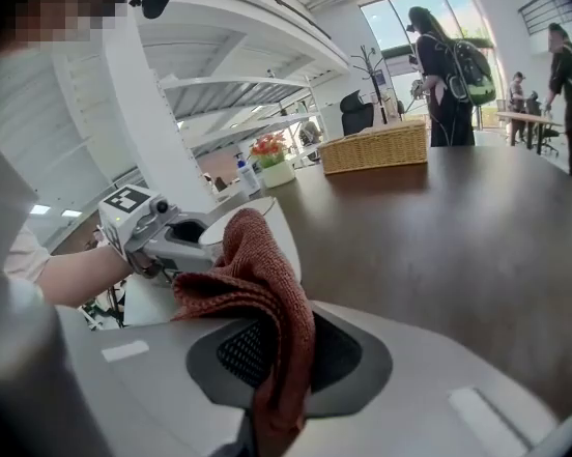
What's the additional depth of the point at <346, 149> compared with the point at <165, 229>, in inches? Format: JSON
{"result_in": 8.2}

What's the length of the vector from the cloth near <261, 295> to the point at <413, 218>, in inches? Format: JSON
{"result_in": 8.7}

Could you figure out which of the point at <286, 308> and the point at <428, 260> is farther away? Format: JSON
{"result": "point at <428, 260>"}

